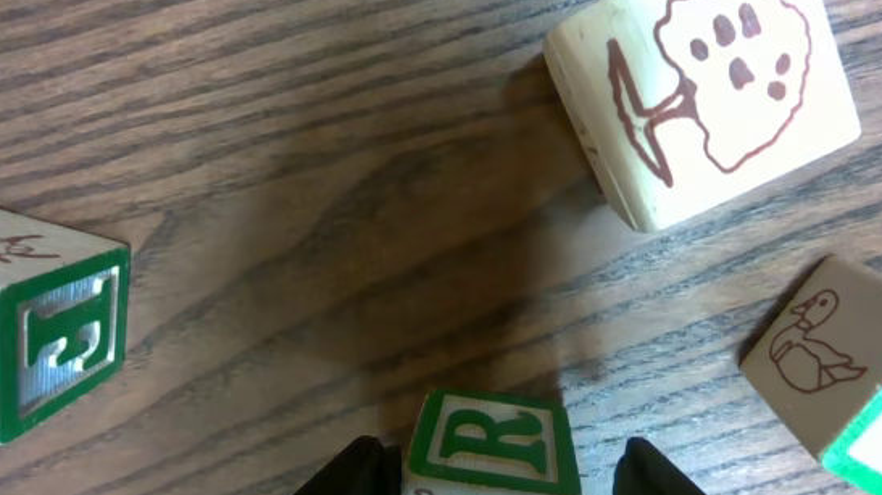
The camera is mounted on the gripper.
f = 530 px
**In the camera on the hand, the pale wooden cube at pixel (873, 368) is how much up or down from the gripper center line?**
0.026 metres up

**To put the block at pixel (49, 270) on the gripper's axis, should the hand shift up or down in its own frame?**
up

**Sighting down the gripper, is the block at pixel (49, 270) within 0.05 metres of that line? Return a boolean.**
false

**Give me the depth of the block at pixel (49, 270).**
0.088 metres

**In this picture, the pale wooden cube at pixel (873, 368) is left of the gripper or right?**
right

